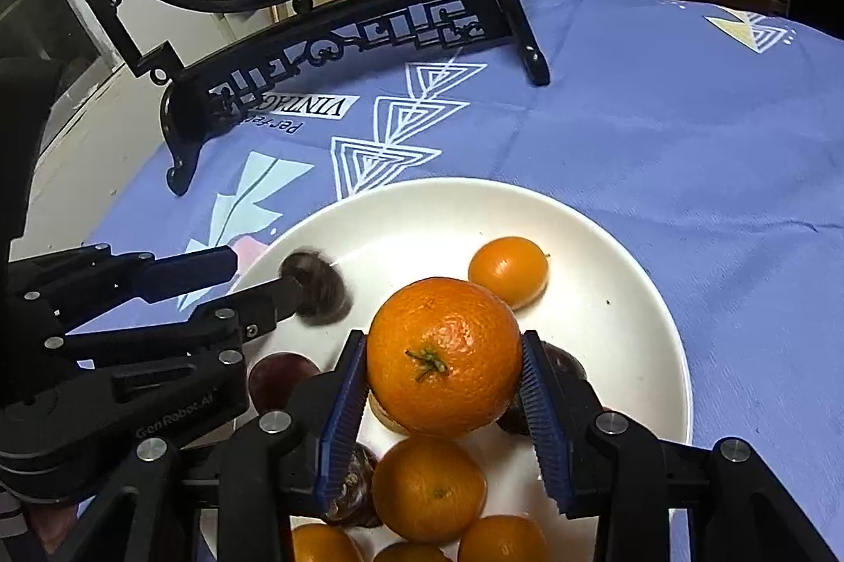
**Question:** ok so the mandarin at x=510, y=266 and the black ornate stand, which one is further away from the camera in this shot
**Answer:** the black ornate stand

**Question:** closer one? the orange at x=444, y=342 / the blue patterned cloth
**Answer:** the orange

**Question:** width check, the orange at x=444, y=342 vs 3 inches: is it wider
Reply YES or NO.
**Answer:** NO

